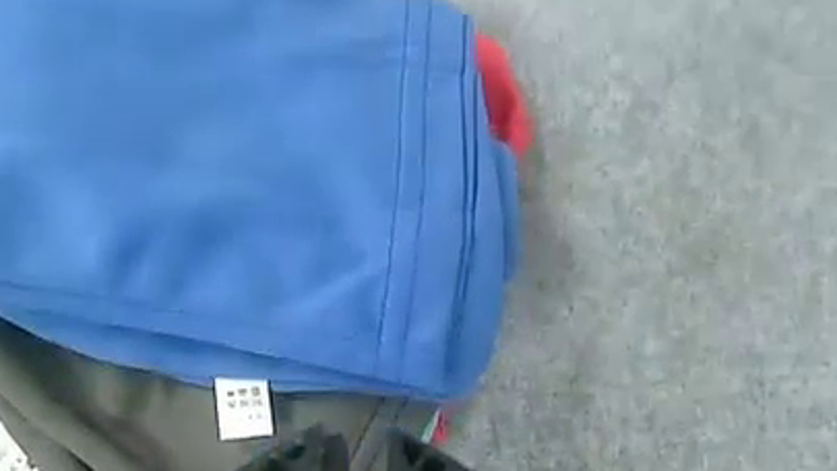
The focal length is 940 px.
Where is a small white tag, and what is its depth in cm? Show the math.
Location: (244, 410)
Endpoints: (244, 381), (244, 438)
Apparent span = 438 - 381 = 57 px
Actual span ~ 1.5 cm
Distance = focal length * actual span / apparent span = 940 * 1.5 / 57 = 24.7 cm
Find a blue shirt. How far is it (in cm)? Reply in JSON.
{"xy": [170, 160], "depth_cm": 25.0}
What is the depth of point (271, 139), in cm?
26.3
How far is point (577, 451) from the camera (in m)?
0.343
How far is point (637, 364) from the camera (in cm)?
35.3
